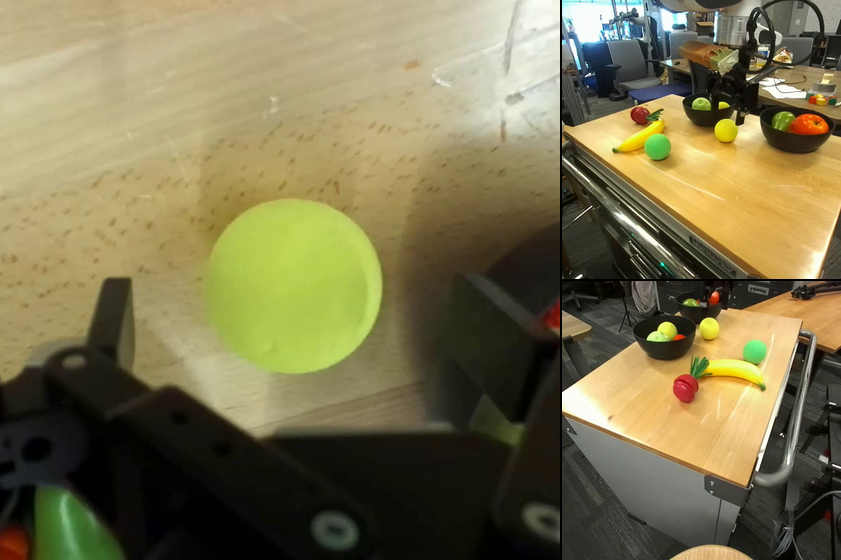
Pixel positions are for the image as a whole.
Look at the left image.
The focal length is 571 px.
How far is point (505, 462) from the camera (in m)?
0.086
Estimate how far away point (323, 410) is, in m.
0.258
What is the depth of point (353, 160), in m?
0.216
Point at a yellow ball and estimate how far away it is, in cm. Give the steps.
Position in the image: (292, 287)
Endpoints: (204, 281), (382, 291)
Apparent span = sqrt((382 - 204)**2 + (291 - 281)**2) = 178 px
True span ~ 5.7 cm
Depth = focal length * true span / apparent span = 571 * 5.7 / 178 = 18.3 cm
